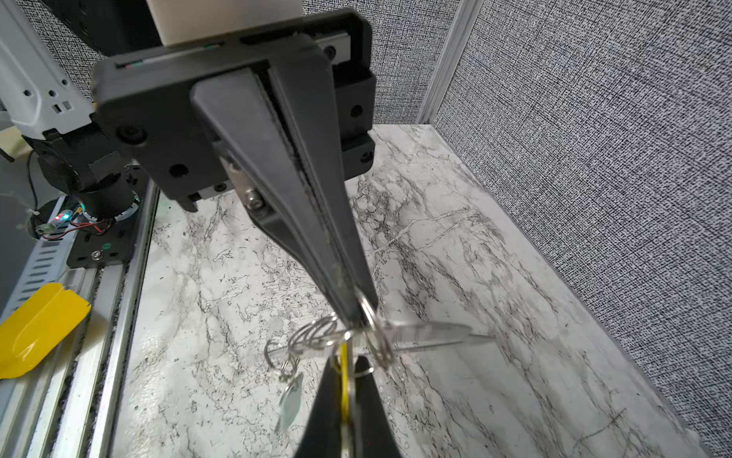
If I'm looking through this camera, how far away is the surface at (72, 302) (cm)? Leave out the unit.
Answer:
29.2
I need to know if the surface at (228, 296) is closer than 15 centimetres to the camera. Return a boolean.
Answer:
false
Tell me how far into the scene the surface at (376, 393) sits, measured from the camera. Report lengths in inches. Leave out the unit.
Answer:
3.0
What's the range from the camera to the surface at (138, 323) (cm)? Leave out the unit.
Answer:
32.0
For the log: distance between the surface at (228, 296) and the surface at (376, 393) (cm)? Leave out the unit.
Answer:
35.6
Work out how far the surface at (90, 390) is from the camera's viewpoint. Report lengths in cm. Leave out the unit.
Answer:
27.2
